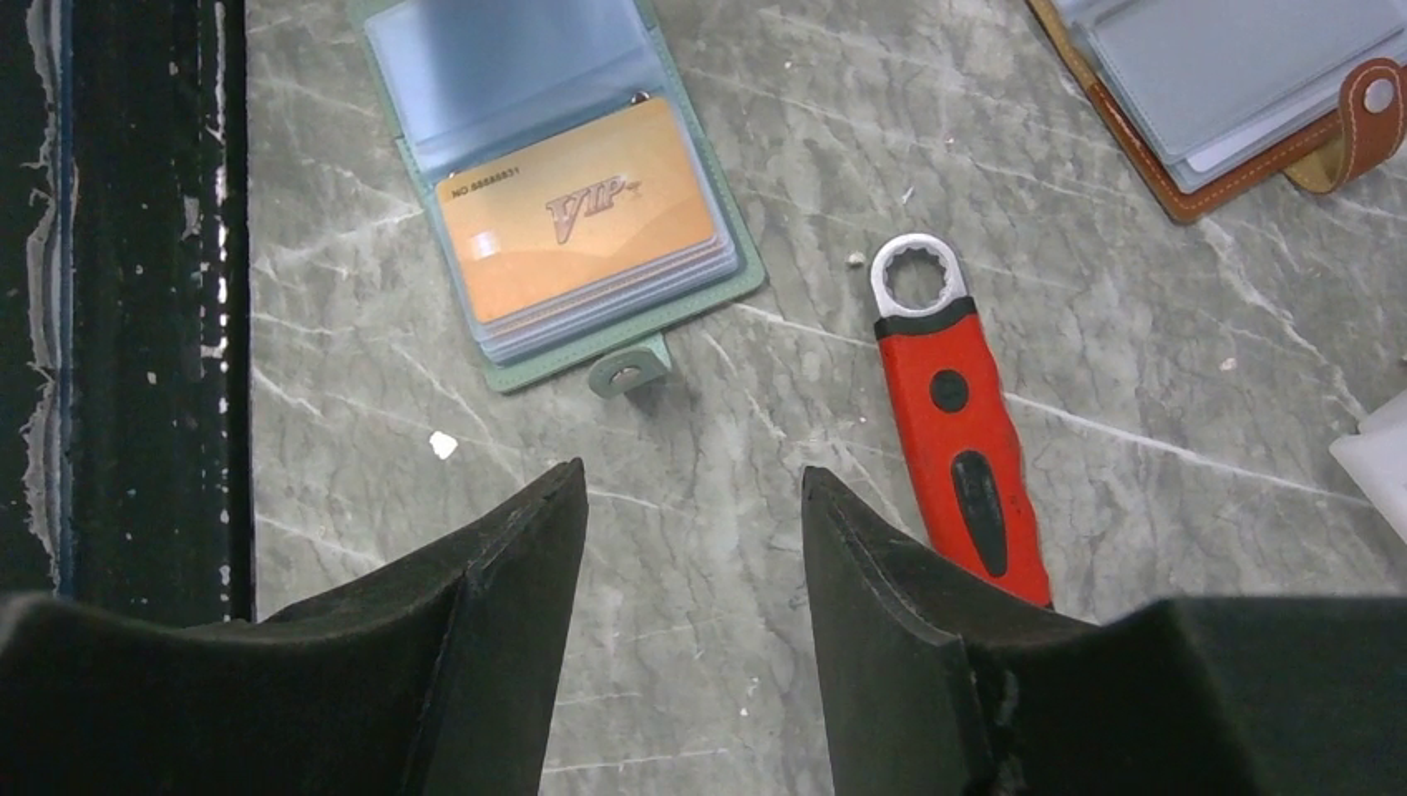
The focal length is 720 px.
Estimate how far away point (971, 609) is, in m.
0.076
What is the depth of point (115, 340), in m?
0.267
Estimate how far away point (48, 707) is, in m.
0.035
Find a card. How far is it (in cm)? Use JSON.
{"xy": [578, 208], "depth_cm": 24.3}
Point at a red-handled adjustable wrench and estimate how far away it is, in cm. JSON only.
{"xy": [959, 440], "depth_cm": 23.2}
